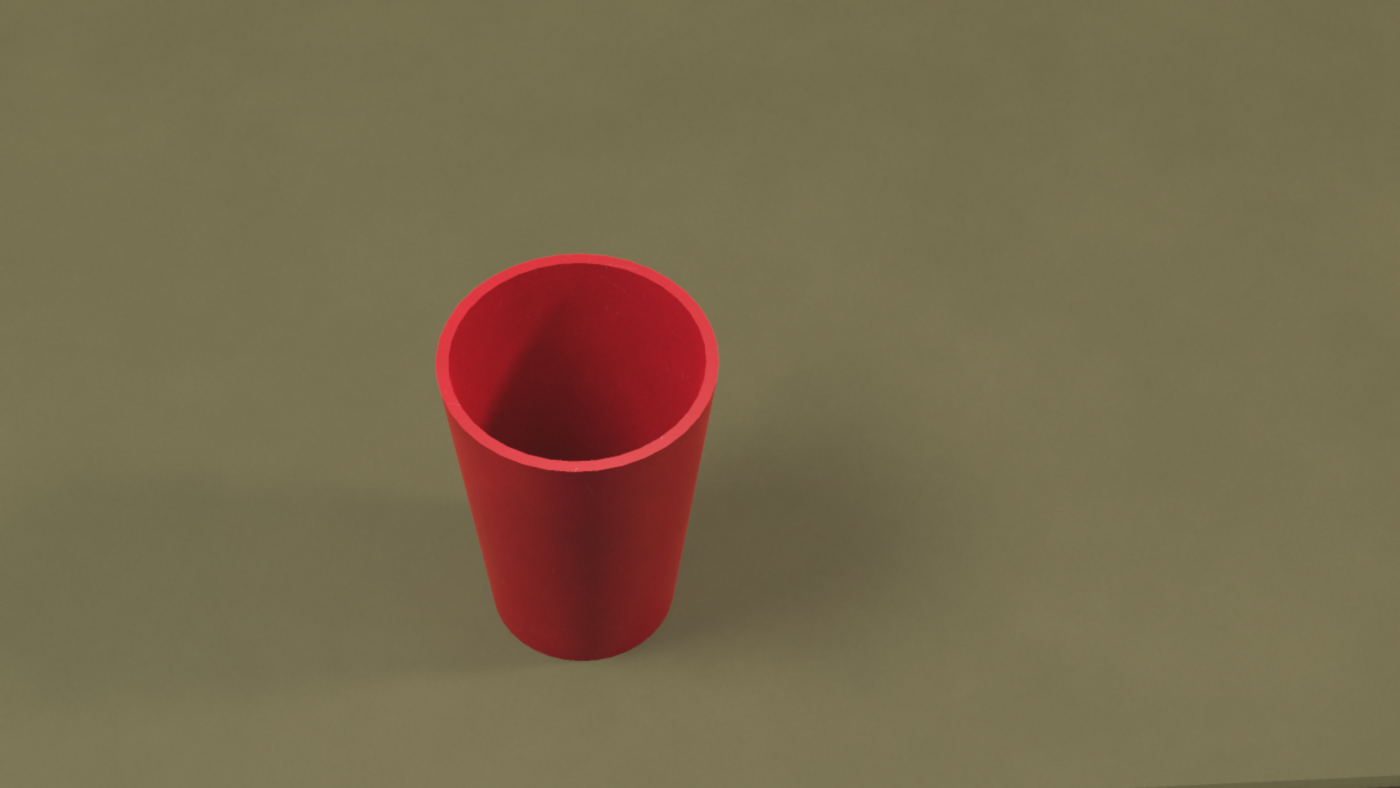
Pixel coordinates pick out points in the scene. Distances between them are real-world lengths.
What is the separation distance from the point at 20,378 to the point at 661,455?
8.73 inches

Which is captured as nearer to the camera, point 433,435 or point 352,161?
point 433,435

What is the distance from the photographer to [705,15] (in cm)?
97.8

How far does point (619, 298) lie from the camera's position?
2.608 ft

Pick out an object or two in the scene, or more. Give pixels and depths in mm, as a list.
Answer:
- cup (573, 399): 822 mm

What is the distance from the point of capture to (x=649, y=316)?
79.4 centimetres

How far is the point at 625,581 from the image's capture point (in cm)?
79.7

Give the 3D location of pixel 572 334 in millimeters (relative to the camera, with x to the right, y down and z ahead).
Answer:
(-32, -15, 806)

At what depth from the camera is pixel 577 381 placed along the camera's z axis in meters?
0.817

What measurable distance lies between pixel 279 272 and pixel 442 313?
49 millimetres

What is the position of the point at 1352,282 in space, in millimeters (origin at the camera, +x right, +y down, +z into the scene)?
(187, -32, 913)

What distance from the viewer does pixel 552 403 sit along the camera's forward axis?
2.694 feet

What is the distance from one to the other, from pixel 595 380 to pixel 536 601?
59mm

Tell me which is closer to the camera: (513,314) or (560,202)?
(513,314)

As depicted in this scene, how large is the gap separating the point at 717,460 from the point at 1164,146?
17.8cm

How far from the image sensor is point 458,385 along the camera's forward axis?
0.781m

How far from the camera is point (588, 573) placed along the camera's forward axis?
0.789 metres

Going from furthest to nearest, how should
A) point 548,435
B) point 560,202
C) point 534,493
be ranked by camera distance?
point 560,202 > point 548,435 > point 534,493
